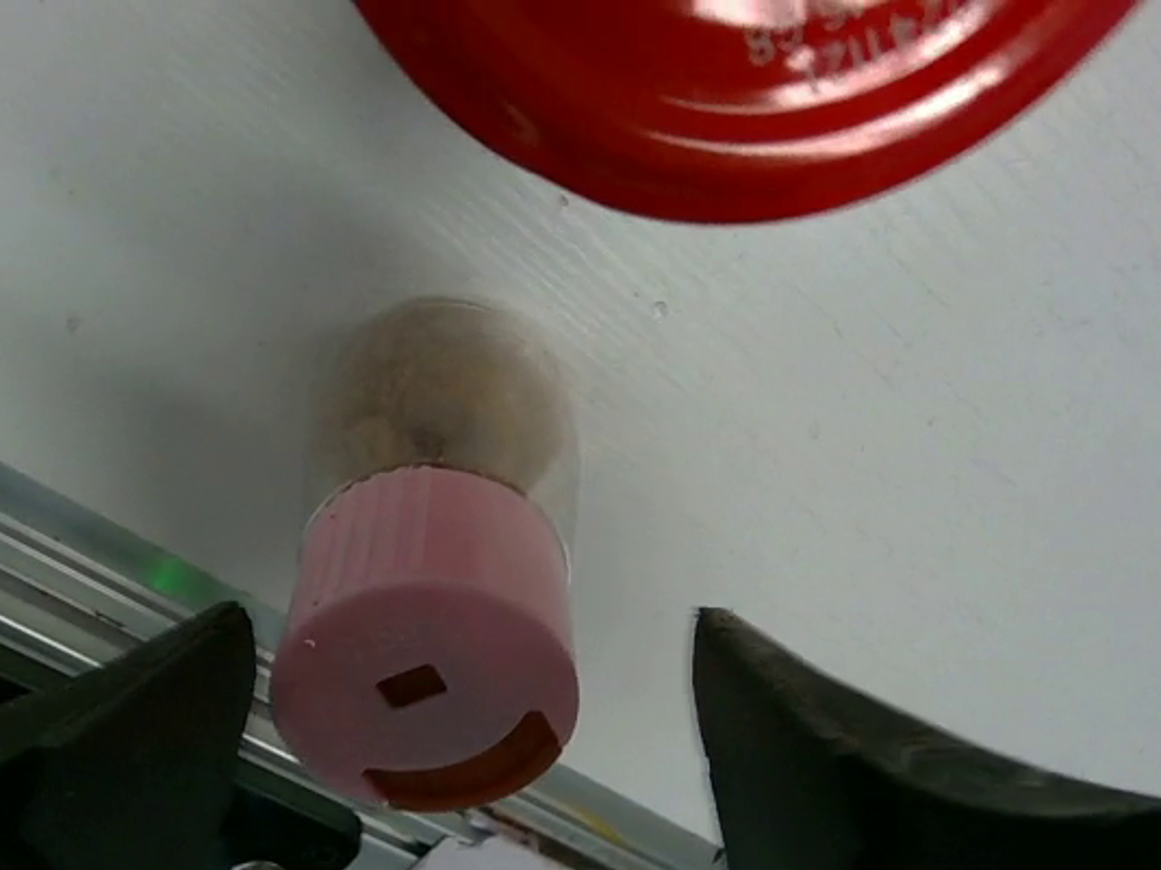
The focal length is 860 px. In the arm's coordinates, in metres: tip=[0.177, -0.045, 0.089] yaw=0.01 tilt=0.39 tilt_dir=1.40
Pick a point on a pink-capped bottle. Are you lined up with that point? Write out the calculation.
Pink-capped bottle: pixel (426, 671)
Where the gripper would land: (469, 624)
Error right in the picture ≈ -0.007 m
Error up in the picture ≈ 0.008 m (measured parallel to the ground, though from here the point appears below the landing spot)
Picture right, in the arm's axes = (cos(yaw), sin(yaw)) = (cos(0.01), sin(0.01)) = (1.000, 0.010)
Picture up, in the arm's axes = (-sin(yaw), cos(yaw)) = (-0.010, 1.000)
Move = error right × picture right + error up × picture up = -0.007 × (1.000, 0.010) + 0.008 × (-0.010, 1.000) = (-0.007, 0.008) m
New position = tip + move = (0.177, -0.045) + (-0.007, 0.008) = (0.170, -0.037) m
Length of the move = √((-0.007)² + 0.008²) = 0.011 m
Lined up (within 0.02 m)? 0.011 < 0.02, so yes
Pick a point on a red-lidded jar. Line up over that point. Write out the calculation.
Red-lidded jar: pixel (756, 87)
Where the gripper would land: (469, 624)
Error right in the picture ≈ 0.021 m
Error up in the picture ≈ 0.086 m
Picture right, in the arm's axes = (cos(yaw), sin(yaw)) = (cos(0.01), sin(0.01)) = (1.000, 0.010)
Picture up, in the arm's axes = (-sin(yaw), cos(yaw)) = (-0.010, 1.000)
Move = error right × picture right + error up × picture up = 0.021 × (1.000, 0.010) + 0.086 × (-0.010, 1.000) = (0.020, 0.086) m
New position = tip + move = (0.177, -0.045) + (0.020, 0.086) = (0.197, 0.041) m
Length of the move = √(0.020² + 0.086²) = 0.088 m
Lined up already (within 0.02 m)? 0.088 ≥ 0.02, so no
